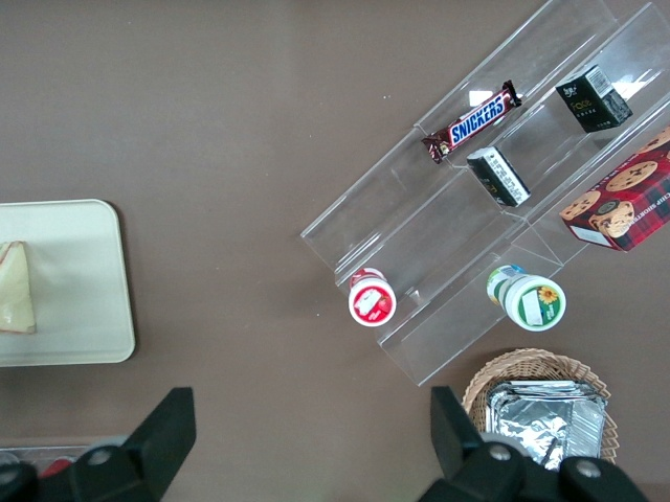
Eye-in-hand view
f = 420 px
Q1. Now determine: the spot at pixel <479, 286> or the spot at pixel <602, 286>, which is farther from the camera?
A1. the spot at pixel <602, 286>

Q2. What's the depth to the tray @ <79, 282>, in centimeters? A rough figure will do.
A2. 65 cm

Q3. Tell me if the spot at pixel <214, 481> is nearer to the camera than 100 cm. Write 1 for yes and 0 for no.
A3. 1

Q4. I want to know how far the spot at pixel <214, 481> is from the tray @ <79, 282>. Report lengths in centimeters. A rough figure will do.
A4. 39 cm

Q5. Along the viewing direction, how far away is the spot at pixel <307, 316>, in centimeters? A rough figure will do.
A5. 65 cm

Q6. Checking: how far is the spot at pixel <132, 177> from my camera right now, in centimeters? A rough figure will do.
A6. 62 cm

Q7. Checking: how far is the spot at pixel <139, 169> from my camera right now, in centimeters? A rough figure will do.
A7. 62 cm

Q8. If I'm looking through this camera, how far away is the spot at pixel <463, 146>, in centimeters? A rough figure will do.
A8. 58 cm

